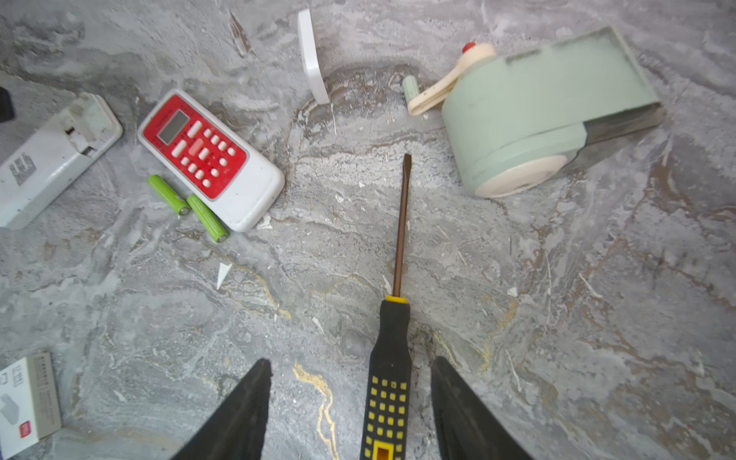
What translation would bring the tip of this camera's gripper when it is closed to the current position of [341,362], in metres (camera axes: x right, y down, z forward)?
(-0.005, 0.036, 0.079)

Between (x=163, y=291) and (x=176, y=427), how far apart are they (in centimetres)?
9.1

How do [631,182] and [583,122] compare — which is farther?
[631,182]

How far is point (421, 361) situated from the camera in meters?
0.166

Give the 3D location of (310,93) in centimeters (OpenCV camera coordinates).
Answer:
(-3.3, -10.4, 21.7)

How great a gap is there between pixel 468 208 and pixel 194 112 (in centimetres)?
22.6

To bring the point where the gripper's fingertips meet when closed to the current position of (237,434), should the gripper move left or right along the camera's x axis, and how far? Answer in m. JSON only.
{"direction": "left", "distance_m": 0.028}

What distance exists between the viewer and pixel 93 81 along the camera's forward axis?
0.848ft

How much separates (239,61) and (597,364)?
34.0cm

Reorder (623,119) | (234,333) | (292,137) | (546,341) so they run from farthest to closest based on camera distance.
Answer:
(292,137), (234,333), (546,341), (623,119)

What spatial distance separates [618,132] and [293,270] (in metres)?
0.197

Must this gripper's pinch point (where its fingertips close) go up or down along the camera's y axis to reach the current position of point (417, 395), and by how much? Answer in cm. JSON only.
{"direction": "down", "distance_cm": 5.1}

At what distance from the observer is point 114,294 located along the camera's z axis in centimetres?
20.8

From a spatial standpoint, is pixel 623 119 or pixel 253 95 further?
pixel 253 95

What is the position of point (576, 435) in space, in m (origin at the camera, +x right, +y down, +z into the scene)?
(0.130, 0.113, 0.147)

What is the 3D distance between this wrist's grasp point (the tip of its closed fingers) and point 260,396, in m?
0.030

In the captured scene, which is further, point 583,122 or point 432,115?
point 432,115

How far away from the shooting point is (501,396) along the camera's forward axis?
0.512ft

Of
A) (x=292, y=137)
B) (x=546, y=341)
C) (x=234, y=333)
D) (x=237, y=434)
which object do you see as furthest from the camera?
(x=292, y=137)

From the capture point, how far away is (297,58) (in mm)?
226

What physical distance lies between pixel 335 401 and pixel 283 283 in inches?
3.22

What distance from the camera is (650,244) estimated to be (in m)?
0.160

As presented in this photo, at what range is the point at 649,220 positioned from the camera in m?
0.163

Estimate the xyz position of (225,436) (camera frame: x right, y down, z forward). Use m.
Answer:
(-0.030, 0.048, 0.062)

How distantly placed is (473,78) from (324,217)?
0.409 ft

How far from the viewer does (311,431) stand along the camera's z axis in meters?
0.168

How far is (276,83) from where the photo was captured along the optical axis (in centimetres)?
22.5
